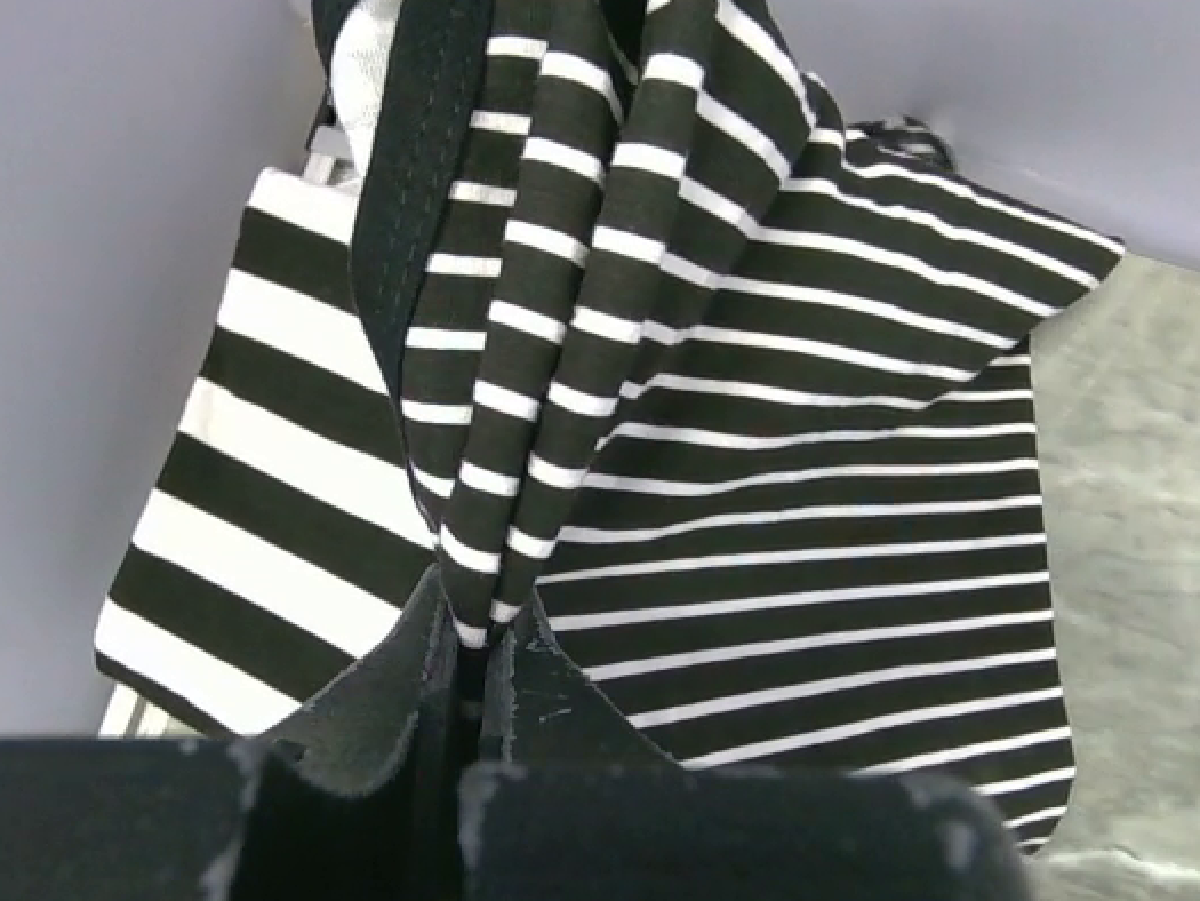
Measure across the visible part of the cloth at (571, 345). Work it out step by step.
Physical size ~ 24.1 cm
Edge pixels: (224, 296), (1032, 410)
Size in the image = sqrt((1032 - 224)**2 + (410 - 296)**2) = 816 px
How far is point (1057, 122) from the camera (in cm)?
21.9
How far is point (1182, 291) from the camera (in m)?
0.243
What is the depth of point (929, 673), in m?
0.229
